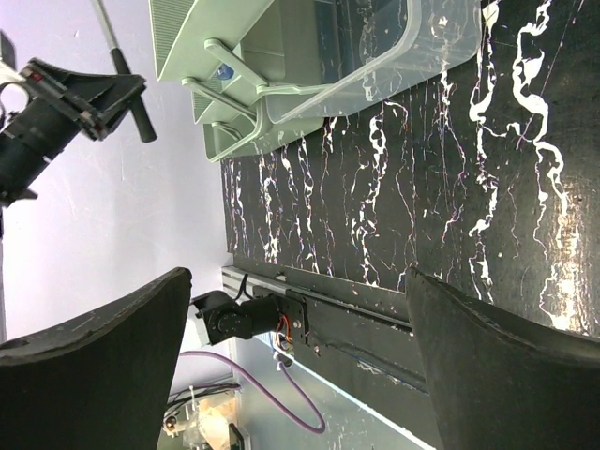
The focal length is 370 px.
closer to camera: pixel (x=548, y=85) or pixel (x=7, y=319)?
pixel (x=548, y=85)

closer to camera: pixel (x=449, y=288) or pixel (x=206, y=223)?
pixel (x=449, y=288)

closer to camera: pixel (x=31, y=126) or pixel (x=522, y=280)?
pixel (x=522, y=280)

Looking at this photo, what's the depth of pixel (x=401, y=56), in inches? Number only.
10.4

